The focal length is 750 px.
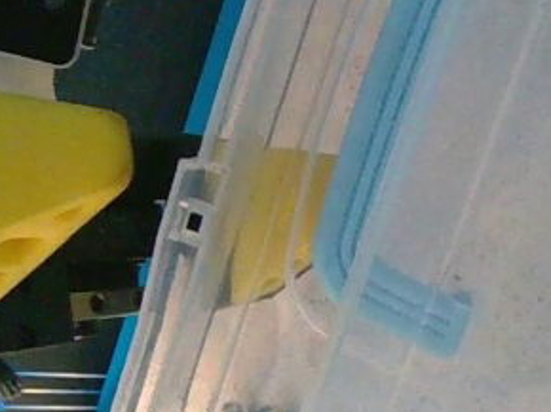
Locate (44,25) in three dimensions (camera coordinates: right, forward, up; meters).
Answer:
(-0.070, 0.235, 0.055)

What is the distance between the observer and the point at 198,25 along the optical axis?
667 mm

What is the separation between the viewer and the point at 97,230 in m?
0.243

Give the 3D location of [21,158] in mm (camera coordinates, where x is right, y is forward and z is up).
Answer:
(-47, 144, 9)

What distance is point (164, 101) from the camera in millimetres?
680

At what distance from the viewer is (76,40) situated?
0.801ft

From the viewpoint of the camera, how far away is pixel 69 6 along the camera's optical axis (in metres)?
0.240

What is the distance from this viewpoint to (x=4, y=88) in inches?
9.09

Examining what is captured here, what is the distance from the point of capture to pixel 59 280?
0.729ft

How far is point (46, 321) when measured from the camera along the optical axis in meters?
0.217

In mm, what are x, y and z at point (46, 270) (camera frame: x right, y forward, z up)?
(-64, 219, -18)

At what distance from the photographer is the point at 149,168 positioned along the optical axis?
0.862 feet
